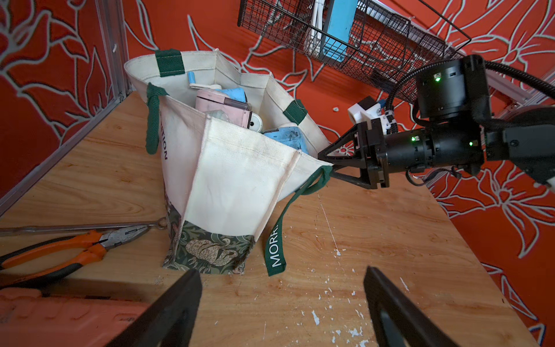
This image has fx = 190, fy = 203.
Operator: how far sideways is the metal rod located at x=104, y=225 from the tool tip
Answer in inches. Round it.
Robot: 11 in left or so.
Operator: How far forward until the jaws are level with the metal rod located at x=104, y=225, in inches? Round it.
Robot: The metal rod located at x=104, y=225: 7 in.
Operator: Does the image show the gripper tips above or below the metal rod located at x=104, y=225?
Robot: In the image, the gripper tips are below the metal rod located at x=104, y=225.
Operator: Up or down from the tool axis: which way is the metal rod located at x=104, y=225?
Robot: Shift down.
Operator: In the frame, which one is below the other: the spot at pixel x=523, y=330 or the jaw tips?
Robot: The spot at pixel x=523, y=330 appears below the jaw tips in the frame.
